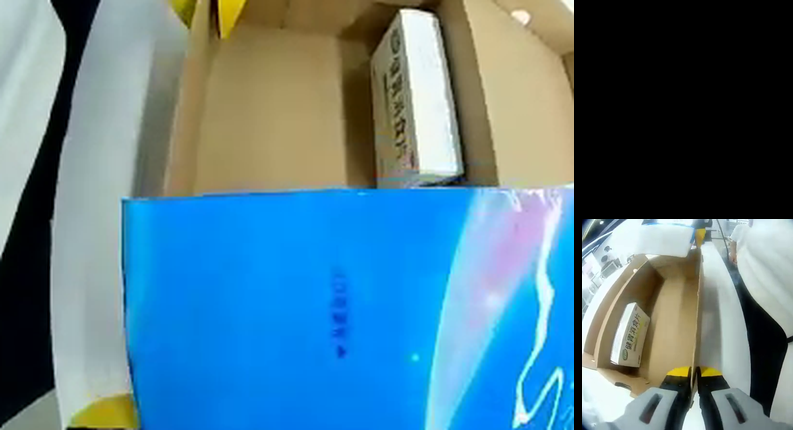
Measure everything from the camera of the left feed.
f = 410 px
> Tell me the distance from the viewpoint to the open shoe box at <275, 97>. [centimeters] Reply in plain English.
The camera is 26.9 centimeters from the open shoe box at <275, 97>.
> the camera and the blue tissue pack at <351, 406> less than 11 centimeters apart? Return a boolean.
true
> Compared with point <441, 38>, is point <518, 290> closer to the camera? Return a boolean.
true
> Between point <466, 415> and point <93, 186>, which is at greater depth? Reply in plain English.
Probably point <93, 186>.
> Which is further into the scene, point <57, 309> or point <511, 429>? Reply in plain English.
Point <57, 309> is the more distant one.
